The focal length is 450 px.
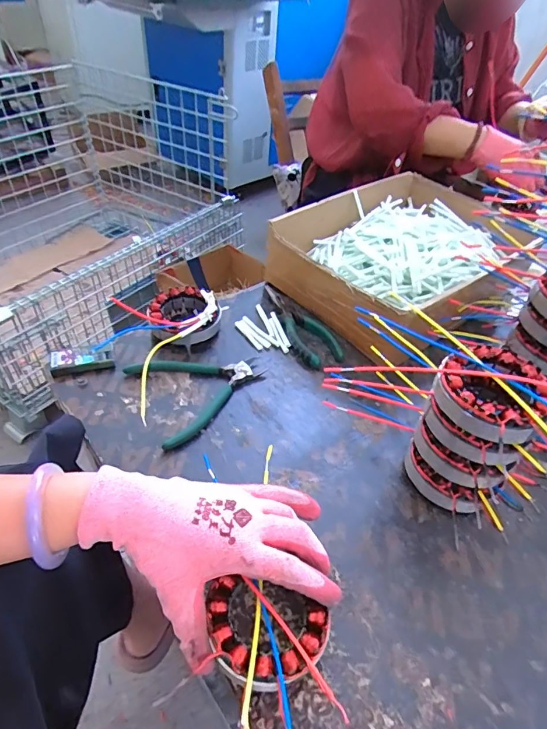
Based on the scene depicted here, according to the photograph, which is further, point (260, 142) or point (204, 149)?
point (260, 142)

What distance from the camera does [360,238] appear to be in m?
0.655

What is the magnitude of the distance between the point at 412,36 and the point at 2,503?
97.1 cm

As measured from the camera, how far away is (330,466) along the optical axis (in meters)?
0.434

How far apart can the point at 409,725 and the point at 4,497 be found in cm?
30.8

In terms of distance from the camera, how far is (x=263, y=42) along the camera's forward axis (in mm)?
1693

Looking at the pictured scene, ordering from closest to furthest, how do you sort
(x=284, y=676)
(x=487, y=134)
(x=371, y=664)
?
(x=284, y=676) < (x=371, y=664) < (x=487, y=134)

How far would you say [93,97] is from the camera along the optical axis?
1.665 m

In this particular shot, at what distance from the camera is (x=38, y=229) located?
1568 millimetres

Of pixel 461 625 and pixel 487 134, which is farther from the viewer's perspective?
pixel 487 134

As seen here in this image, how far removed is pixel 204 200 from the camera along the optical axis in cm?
152.2

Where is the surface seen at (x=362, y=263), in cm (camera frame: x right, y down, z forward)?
(12.5, -14.2, 63.1)

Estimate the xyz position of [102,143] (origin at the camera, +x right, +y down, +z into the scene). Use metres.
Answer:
(-0.586, -0.757, 1.540)

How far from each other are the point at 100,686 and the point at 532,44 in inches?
88.05

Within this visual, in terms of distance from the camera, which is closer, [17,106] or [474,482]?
[474,482]

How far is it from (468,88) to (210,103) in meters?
0.626

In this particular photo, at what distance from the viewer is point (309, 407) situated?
0.479m

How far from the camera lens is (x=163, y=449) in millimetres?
430

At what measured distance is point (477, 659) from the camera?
32.3 centimetres

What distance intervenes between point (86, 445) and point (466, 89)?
3.254 feet

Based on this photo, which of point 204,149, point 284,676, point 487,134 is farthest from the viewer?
point 204,149

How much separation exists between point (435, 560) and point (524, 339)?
10.93 inches

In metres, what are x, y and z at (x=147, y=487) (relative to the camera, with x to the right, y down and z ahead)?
(-0.087, 0.085, 0.304)
